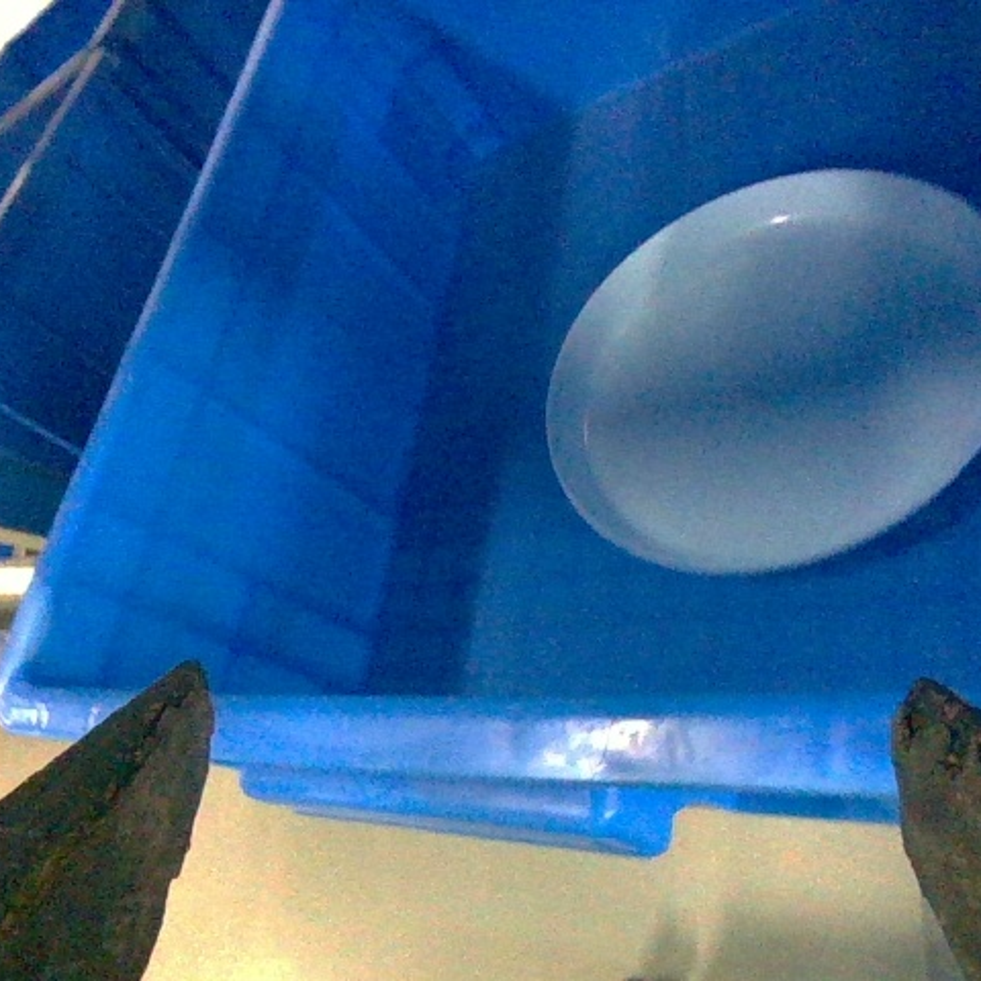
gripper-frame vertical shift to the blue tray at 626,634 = 14.6 cm down
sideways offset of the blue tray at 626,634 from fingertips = 5.0 cm right
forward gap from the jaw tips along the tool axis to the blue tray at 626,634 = 19.3 cm
